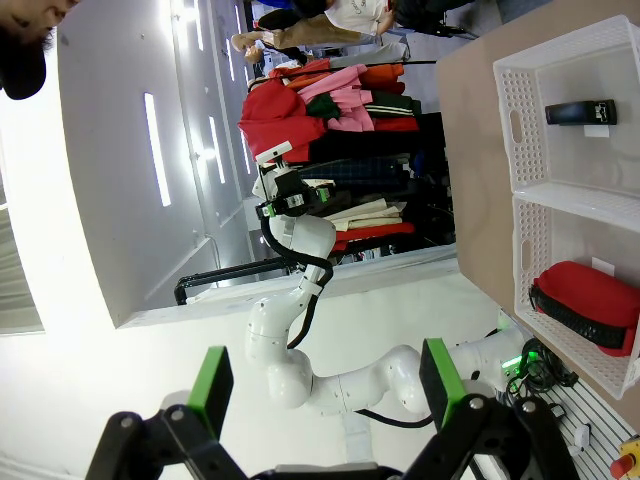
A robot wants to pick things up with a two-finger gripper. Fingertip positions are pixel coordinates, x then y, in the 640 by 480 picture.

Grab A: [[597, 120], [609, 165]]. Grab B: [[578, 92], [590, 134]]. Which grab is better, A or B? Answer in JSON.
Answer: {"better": "B", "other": "finger_hits_object"}

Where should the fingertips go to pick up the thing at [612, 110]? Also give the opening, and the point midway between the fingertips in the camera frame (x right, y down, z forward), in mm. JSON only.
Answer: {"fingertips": [[581, 94], [586, 132]], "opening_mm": 52, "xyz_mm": [355, -179, 372]}

